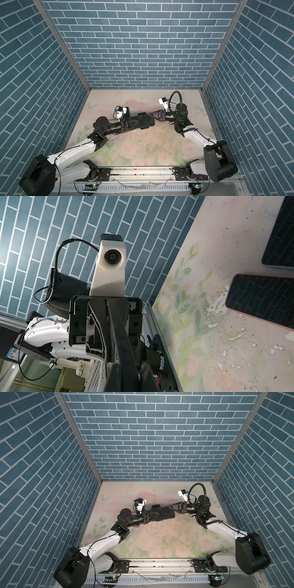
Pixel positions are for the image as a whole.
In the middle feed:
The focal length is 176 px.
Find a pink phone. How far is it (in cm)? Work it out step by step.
Location: (272, 302)
Edges: (267, 322), (280, 277)
Apparent size = √((280 - 267)² + (322 - 277)²) = 47 px
True size ≈ 7.2 cm
Distance from the camera = focal length · true size / apparent size = 176 · 7.2 / 47 = 27.0 cm
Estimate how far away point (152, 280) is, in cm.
79.6
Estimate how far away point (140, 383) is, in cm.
8.0
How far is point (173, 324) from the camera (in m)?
0.563
